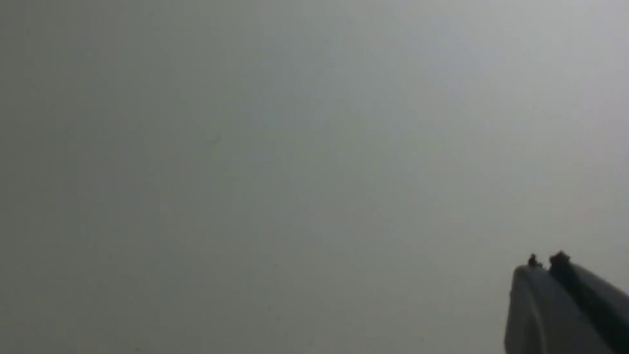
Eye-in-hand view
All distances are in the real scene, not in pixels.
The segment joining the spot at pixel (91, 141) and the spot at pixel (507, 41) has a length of 0.28 metres.
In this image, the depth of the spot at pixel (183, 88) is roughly 0.38 metres.
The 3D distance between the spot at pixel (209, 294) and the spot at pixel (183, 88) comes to 0.14 metres.
